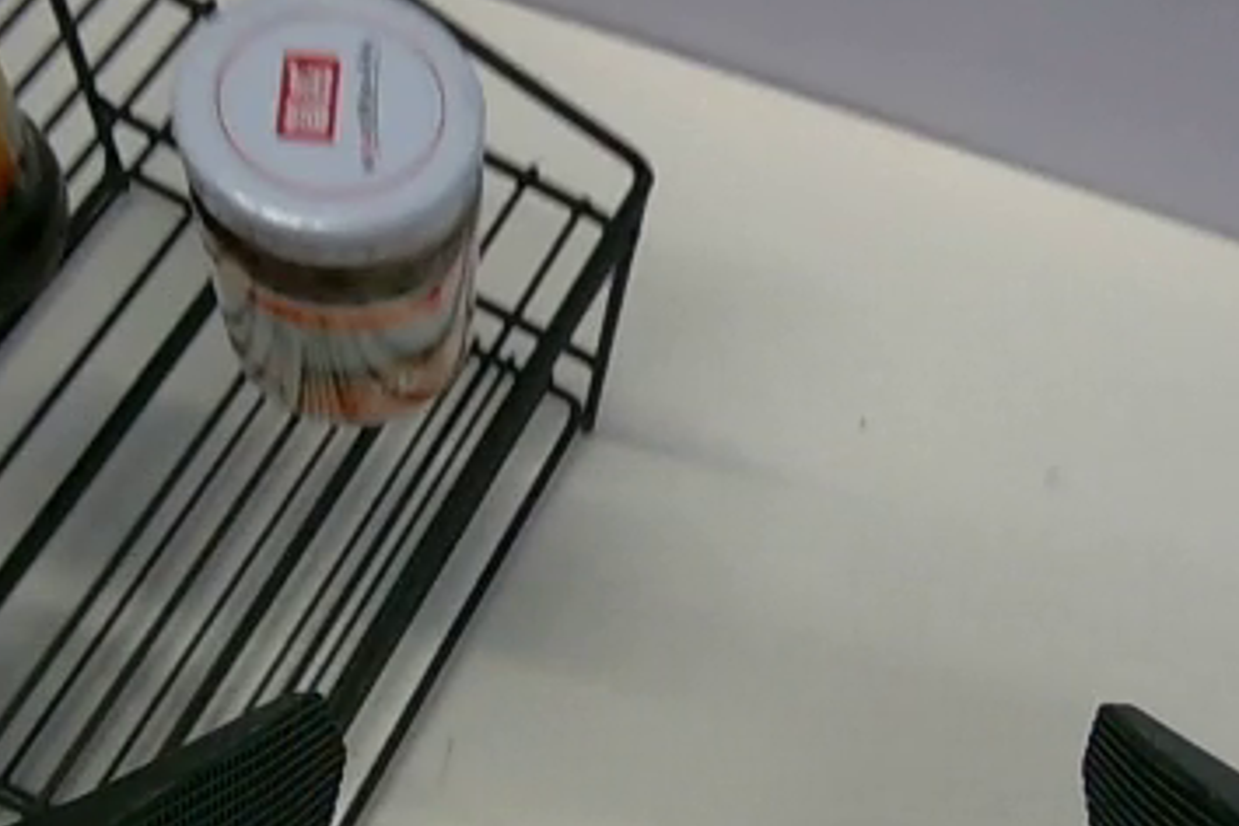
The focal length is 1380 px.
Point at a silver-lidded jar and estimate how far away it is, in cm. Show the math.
Position in the image: (330, 99)
Edge pixels: (197, 203), (477, 203)
Size in the image = 477 - 197 = 280 px
Physical size ≈ 5.4 cm
Distance = focal length * physical size / size in the image = 1380 * 5.4 / 280 = 26.6 cm
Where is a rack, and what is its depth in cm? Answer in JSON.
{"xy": [89, 554], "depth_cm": 46.1}
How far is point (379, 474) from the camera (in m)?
0.494
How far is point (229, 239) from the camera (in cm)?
27.8
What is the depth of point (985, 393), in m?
0.564
